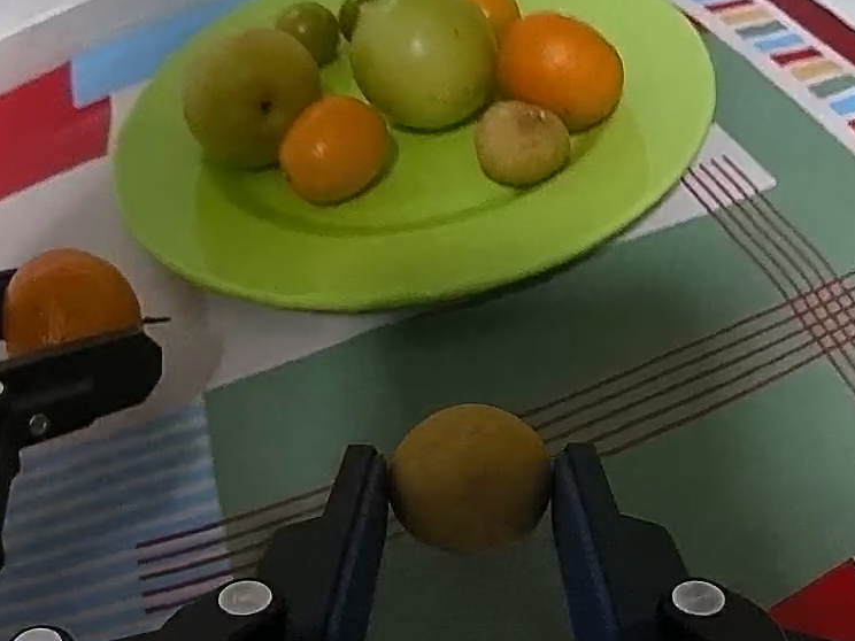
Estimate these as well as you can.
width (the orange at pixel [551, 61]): 4.2 centimeters
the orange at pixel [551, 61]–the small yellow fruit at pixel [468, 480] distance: 14.6 centimeters
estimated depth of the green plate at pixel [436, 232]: 20.1 centimeters
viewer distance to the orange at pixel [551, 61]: 21.3 centimeters
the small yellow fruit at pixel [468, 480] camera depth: 11.0 centimeters
